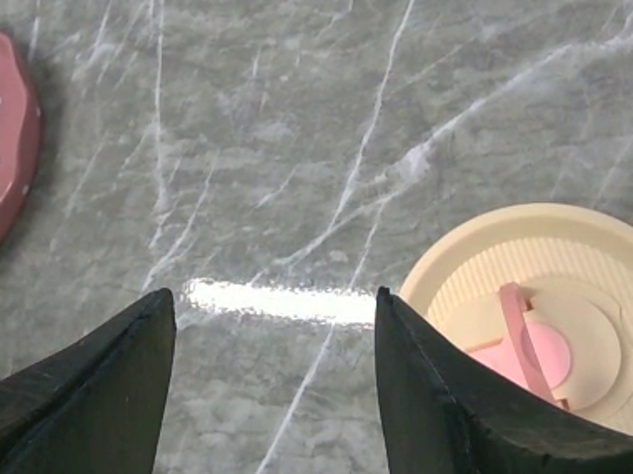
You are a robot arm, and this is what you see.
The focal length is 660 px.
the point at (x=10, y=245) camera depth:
0.396 meters
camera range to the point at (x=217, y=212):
0.336 meters
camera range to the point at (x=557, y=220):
0.249 meters
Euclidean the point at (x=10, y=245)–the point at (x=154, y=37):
0.155 meters
